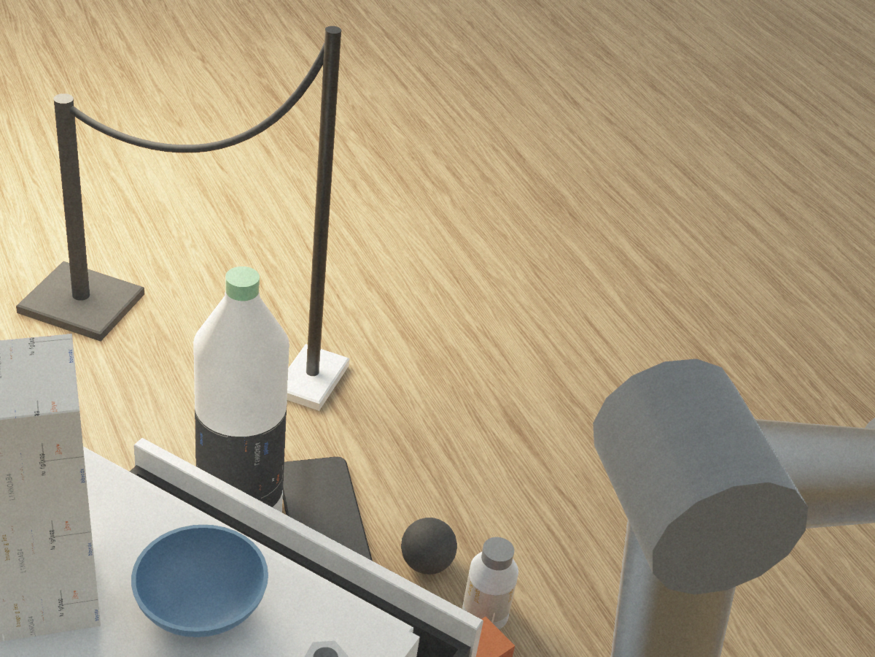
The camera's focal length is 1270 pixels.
Q1. Which object has the greater depth, the phone at (325, 501) or the bottle at (242, 391)?
A1. I'd go with the phone.

Q2. Which is the more faraway one, the spot at pixel (411, 33) or the bowl at (199, 579)?
A2. Probably the spot at pixel (411, 33).

Q3. Depth of the spot at pixel (149, 554) from the viewer? Report lengths in centimetres.
A3. I'd estimate 86 cm.

Q4. Could you check which is nearer to the camera, the spot at pixel (305, 379) or the ball at (429, 545)?
A4. The ball at (429, 545), it seems.

Q5. Work out how far the spot at pixel (785, 622) is from the camera's viewpoint. Report lengths in centimetres.
A5. The spot at pixel (785, 622) sits about 129 cm away.

